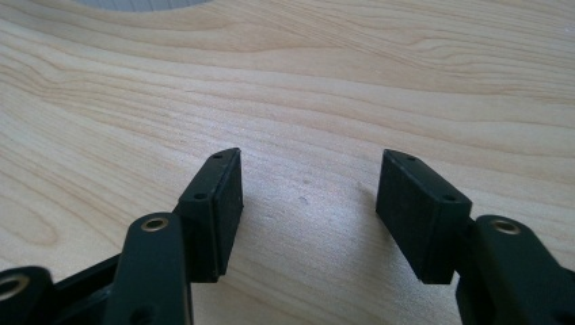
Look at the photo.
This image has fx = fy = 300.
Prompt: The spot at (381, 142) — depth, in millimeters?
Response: 123 millimeters

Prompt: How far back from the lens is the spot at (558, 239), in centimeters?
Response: 10.4 centimeters

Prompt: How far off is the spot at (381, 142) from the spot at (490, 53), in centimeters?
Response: 8.5 centimeters

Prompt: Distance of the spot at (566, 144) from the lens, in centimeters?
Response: 12.4 centimeters

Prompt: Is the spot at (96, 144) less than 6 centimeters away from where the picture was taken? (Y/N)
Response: N

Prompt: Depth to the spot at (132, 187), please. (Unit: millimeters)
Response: 113 millimeters

